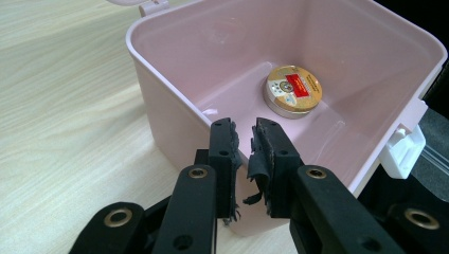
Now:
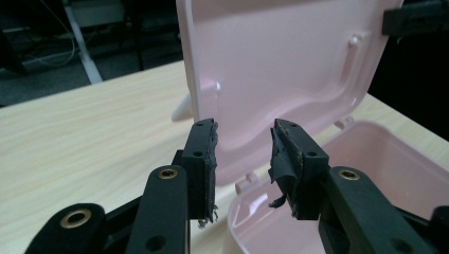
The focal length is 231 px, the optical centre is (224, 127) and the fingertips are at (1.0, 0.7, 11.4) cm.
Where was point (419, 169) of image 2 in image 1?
[355, 17]
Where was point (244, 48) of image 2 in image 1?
out of view
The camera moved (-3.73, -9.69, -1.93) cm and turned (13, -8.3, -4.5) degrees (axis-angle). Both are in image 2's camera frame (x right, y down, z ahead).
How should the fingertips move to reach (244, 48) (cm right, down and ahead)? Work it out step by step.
Same point in image 1: out of view, so can't triangulate
Estimated depth ≈ 16.4 cm
Right of the camera = (x − centre x) × depth / focal length = (244 − 224) × 16.4 / 231 = 1.4 cm
Down from the camera = (y − centre y) × depth / focal length = (48 − 127) × 16.4 / 231 = -5.6 cm
Offset = (right, down, depth) − fingertips = (1.4, -5.6, 16.4) − (1.0, 0.7, 11.4) = (0.4, -6.3, 5.0) cm
Between the fingers? no
